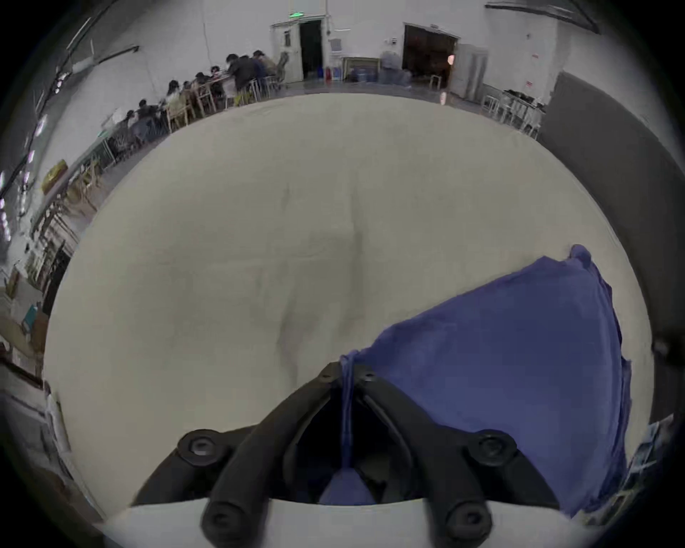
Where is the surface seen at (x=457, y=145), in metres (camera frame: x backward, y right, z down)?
(-0.452, 0.334, -0.379)

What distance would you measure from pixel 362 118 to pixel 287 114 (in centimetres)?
25.5

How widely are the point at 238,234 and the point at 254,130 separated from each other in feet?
1.242

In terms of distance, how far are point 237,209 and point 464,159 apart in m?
0.613

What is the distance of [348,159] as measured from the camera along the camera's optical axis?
45.5 cm

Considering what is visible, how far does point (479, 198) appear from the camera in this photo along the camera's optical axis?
41.8cm

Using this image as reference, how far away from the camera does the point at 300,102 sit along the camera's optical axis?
0.584 m

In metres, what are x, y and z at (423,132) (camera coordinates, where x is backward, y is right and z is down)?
(-0.471, 0.237, -0.419)

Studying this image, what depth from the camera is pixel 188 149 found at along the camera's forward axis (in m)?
0.505

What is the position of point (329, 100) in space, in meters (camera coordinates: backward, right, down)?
(-0.579, -0.049, -0.656)

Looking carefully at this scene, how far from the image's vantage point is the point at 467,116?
57.9 centimetres

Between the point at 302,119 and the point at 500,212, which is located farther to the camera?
the point at 302,119

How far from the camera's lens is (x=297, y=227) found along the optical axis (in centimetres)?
42.4

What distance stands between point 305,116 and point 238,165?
269 mm

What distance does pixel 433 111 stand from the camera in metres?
0.551

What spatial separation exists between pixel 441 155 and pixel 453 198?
0.464 feet

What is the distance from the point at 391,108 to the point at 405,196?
0.405 m

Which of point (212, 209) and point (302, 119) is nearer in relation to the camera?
point (212, 209)

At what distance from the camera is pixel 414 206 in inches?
16.99

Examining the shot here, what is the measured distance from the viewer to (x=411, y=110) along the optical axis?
1.788ft
